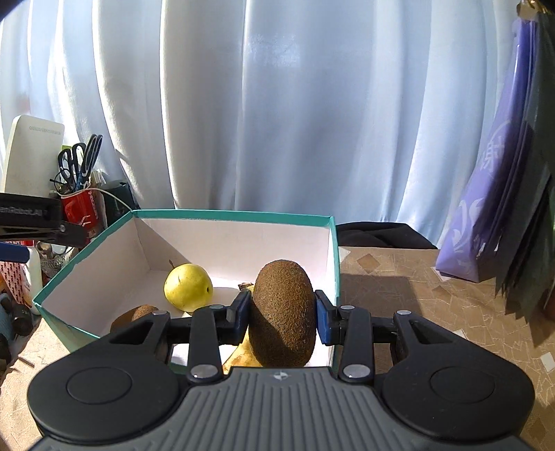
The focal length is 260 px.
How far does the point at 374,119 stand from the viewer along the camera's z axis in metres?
0.422

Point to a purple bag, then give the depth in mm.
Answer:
(486, 215), 271 mm

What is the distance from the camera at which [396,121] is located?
41.1 cm

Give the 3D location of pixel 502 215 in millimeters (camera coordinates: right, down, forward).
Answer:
(338, -29, 286)

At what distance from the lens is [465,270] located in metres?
0.316

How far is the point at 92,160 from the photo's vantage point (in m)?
0.425

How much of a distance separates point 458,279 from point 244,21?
55.1cm

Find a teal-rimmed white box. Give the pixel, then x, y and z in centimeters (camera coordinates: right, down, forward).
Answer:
(229, 215), at (-6.3, -2.3, 31.4)

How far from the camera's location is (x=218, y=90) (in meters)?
0.398

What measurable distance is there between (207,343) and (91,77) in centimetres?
68.2

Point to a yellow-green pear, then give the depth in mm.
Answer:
(188,286), 288 mm

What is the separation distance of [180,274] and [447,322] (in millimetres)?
345

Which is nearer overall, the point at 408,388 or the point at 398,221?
the point at 408,388

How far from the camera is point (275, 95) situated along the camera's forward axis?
1.318 ft

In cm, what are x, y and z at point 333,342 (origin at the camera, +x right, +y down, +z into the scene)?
(2.0, 4.2, 9.3)

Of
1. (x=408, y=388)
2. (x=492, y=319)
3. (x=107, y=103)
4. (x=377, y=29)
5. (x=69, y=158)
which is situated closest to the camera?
(x=408, y=388)

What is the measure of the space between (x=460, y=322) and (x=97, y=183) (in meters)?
0.772

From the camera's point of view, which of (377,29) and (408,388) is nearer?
(408,388)

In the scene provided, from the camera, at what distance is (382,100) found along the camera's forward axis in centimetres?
39.8

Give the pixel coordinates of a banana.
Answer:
[243,354]

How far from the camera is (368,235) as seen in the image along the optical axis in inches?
19.68

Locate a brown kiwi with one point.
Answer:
(139,314)
